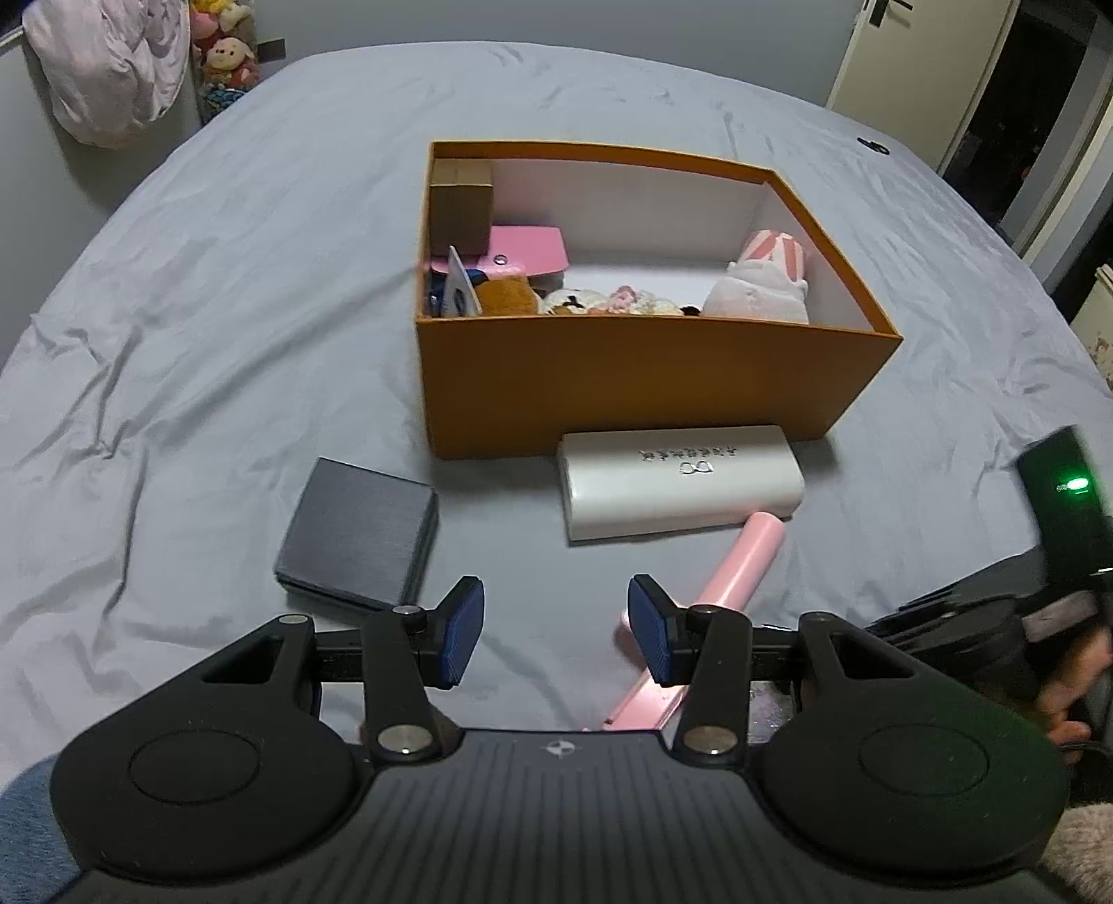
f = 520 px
The true width of the white case seen at (631, 481) is 0.06 m.
In camera coordinates, the grey bedsheet seen at (229, 337) has a depth of 0.33 m.
The dark grey box seen at (361, 532) and the orange box seen at (659, 221) differ in depth, and the closer of them is the dark grey box.
